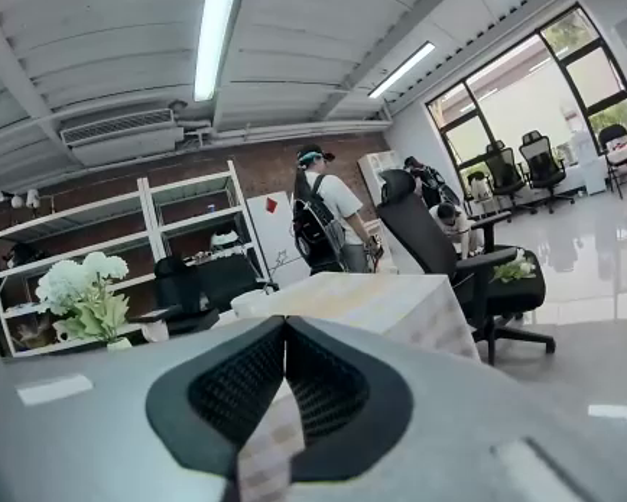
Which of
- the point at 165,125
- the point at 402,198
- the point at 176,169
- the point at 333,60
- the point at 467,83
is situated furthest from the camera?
the point at 467,83

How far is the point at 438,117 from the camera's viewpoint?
11.668 ft

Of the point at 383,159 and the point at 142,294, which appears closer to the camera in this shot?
the point at 142,294

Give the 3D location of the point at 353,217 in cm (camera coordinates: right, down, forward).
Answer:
(26.3, -21.3, 141.9)

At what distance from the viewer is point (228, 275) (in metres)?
1.861

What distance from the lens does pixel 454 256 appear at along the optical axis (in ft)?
4.024

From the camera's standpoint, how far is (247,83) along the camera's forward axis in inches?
79.57

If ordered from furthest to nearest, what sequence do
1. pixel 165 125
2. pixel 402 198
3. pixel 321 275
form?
pixel 165 125 > pixel 402 198 > pixel 321 275

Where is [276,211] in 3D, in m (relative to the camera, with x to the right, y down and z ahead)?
(-0.422, -0.444, 2.451)

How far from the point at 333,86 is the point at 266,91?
105.1cm

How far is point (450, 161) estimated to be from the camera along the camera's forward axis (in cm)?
367.7

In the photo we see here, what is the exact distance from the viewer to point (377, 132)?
4.344 metres

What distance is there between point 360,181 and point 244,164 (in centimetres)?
214.9

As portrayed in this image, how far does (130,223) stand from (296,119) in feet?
10.088

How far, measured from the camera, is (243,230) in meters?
2.629

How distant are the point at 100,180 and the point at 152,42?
1.881 metres

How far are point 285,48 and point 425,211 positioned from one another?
7.027 ft

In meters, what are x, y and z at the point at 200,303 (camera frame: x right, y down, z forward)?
(-0.866, 0.431, 1.579)

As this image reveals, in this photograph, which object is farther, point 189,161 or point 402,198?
point 189,161

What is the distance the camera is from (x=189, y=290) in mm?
1586

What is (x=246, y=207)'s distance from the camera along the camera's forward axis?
2.281 meters

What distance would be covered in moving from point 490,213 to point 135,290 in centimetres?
551.2

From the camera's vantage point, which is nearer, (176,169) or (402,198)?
(402,198)
